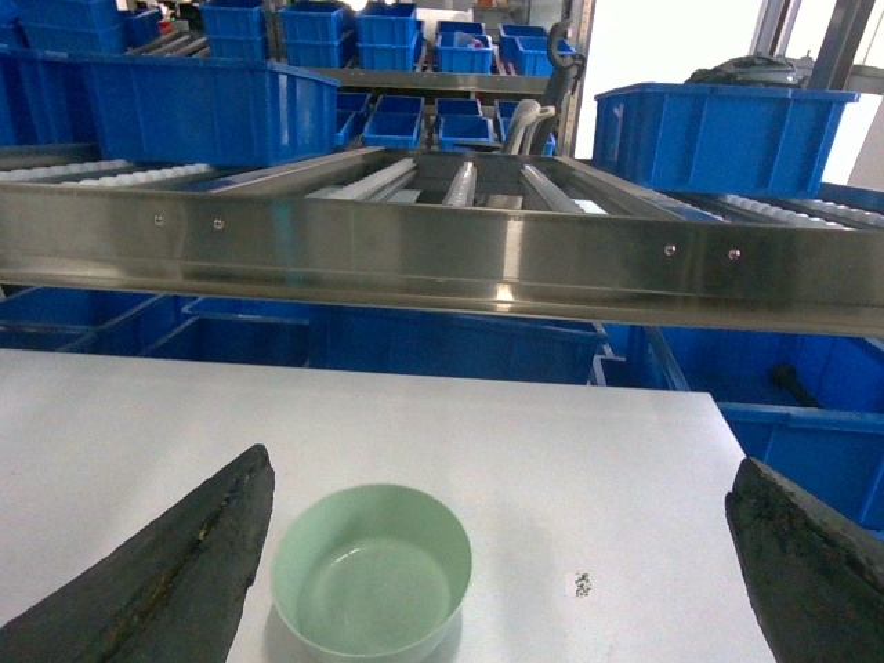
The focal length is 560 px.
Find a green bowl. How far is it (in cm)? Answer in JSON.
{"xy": [370, 567], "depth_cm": 38.3}
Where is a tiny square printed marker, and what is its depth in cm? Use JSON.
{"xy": [580, 584], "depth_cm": 38.0}
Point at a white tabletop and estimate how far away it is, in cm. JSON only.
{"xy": [580, 457], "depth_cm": 50.1}
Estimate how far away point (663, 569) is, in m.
0.394
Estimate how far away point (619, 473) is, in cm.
48.4
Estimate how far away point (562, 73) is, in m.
1.714
